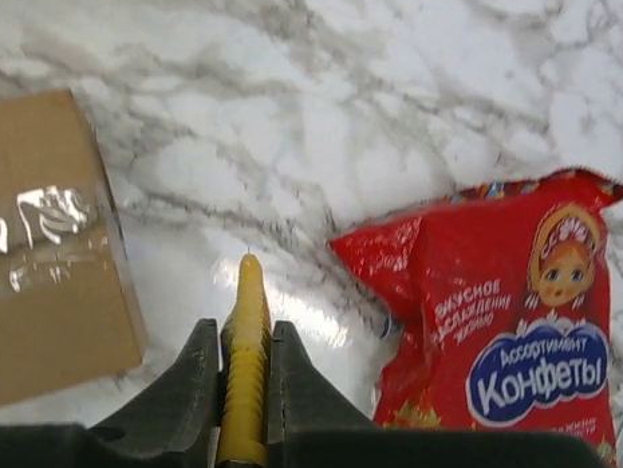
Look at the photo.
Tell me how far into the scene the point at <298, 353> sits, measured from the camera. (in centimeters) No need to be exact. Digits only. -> 11
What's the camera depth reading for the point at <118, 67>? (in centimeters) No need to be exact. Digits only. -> 36
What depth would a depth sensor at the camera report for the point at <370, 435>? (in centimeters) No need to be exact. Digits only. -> 3
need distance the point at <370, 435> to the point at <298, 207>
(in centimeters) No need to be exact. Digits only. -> 35
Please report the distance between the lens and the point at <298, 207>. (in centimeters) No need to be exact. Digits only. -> 38
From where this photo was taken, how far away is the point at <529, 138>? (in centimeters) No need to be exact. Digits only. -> 44
